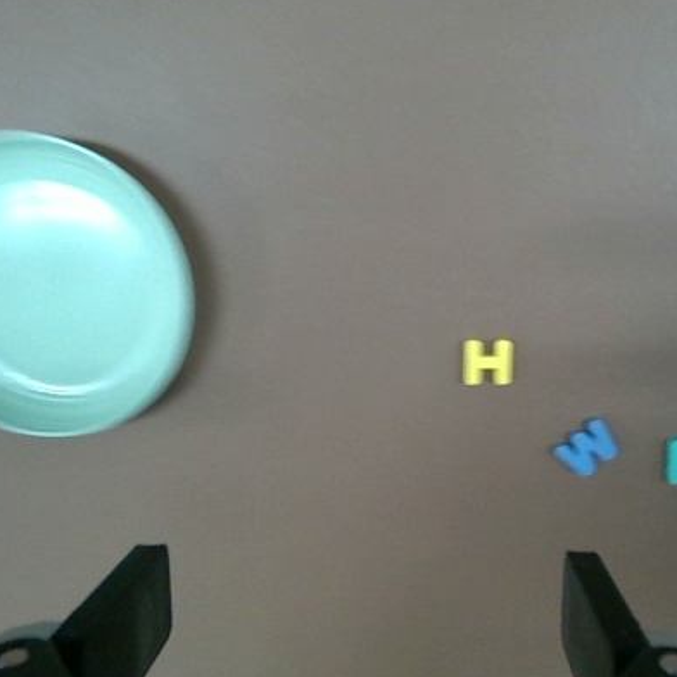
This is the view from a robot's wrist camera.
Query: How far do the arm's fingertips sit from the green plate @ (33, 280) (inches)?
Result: 15.2
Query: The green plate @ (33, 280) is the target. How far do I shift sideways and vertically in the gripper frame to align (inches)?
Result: 9.6 to the left, then 2.8 up
